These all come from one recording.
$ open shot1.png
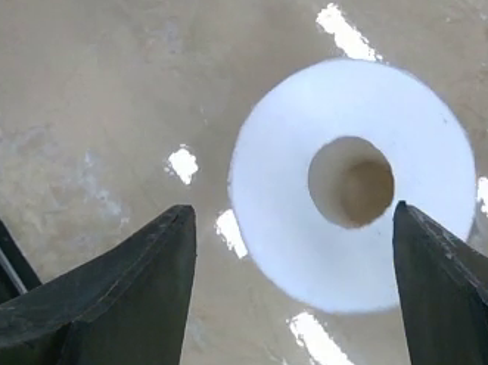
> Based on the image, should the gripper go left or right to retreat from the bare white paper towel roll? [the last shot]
left
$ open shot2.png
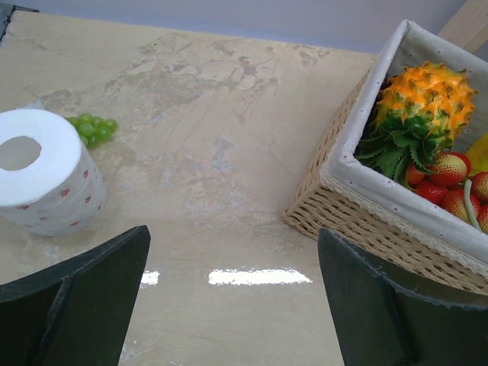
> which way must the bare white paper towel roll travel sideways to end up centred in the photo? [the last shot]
right
